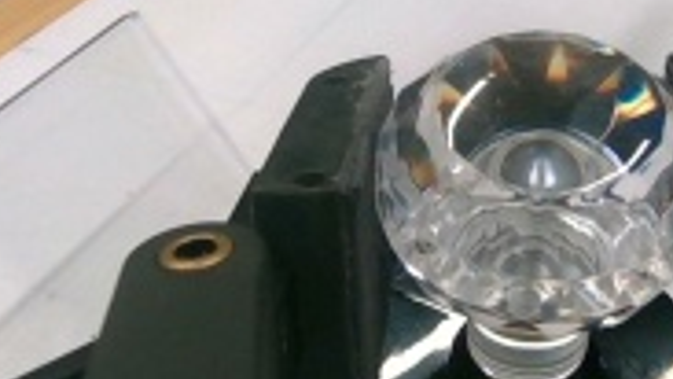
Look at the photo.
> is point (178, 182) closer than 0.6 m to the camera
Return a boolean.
True
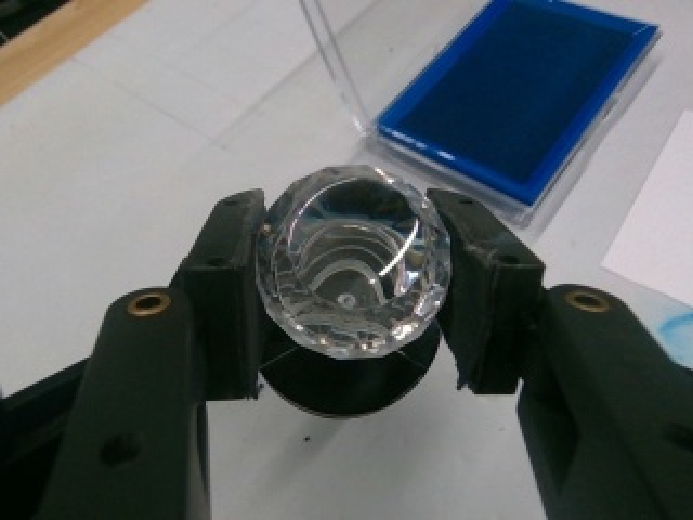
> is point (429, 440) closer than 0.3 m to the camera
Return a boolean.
True
